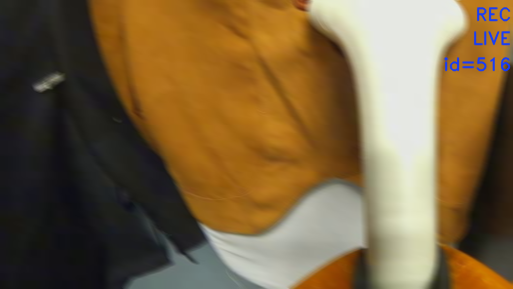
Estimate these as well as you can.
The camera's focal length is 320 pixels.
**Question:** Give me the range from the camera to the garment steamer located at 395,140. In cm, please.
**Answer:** 11.4 centimeters

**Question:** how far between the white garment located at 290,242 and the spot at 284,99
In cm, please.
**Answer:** 20.8 centimeters

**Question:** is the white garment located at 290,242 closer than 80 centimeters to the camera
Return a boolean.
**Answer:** True

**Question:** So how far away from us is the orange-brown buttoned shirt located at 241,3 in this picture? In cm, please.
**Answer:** 24.3 centimeters

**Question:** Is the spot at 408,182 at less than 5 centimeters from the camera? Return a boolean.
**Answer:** False

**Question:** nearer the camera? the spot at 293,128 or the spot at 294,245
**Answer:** The spot at 293,128

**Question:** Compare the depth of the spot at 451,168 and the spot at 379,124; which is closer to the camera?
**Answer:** The spot at 379,124

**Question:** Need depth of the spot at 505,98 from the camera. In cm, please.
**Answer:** 19.9 centimeters

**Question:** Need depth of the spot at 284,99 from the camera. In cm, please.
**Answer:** 27.6 centimeters

